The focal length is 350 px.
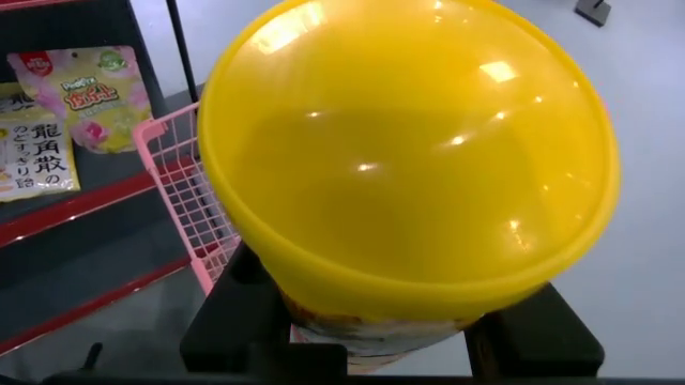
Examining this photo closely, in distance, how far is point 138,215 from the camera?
105.0 cm

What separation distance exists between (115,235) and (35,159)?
0.426 m

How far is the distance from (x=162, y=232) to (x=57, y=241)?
266 mm

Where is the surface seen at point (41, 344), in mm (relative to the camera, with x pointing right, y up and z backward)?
(-806, -401, -940)

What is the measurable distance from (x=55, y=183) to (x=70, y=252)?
44.4 centimetres

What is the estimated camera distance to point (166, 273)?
103.5cm

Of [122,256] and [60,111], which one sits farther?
[122,256]

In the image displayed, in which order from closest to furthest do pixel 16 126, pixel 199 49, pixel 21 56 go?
pixel 21 56 → pixel 16 126 → pixel 199 49

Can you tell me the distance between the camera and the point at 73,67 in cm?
57.1

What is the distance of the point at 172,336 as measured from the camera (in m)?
1.028

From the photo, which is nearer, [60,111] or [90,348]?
[60,111]

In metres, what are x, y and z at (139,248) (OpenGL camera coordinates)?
(-0.590, -0.156, -1.019)

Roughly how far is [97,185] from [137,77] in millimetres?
227

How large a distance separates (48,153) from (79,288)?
47.3cm

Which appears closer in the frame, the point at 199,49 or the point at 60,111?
the point at 60,111

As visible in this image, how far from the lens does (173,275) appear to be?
3.549 ft

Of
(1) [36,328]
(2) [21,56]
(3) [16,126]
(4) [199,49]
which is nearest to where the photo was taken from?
(2) [21,56]

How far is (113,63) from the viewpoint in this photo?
0.587 meters

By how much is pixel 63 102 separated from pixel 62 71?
54 mm

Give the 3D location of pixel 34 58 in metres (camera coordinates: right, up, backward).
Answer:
(-0.484, 0.216, -0.549)

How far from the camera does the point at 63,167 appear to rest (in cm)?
65.3

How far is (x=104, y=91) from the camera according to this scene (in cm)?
60.6

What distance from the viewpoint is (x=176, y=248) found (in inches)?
41.09
